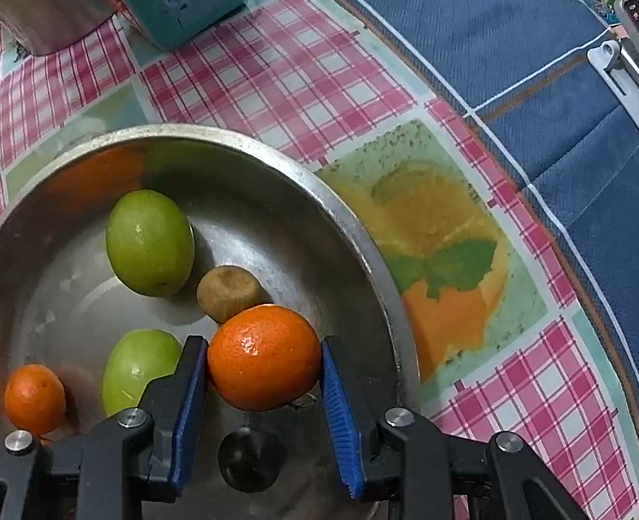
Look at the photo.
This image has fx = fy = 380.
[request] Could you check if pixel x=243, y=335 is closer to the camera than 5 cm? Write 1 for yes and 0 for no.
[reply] 0
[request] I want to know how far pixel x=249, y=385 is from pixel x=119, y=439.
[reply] 4.5 cm
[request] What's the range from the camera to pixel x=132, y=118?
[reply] 19.3 cm
